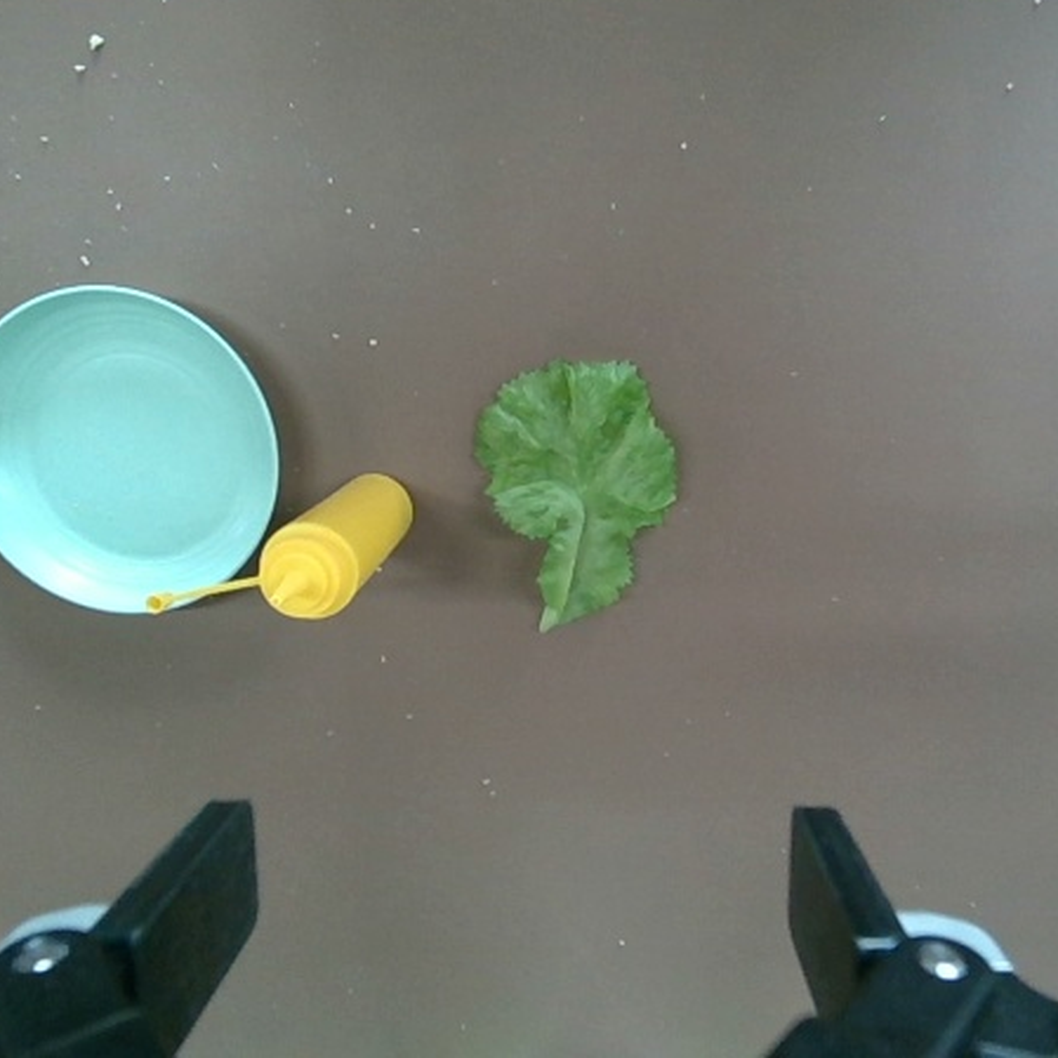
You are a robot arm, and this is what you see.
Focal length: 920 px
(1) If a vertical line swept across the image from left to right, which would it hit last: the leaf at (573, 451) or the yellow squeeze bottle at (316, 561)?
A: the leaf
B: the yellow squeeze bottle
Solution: A
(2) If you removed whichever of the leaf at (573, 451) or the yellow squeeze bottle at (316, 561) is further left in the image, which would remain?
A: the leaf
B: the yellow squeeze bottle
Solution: A
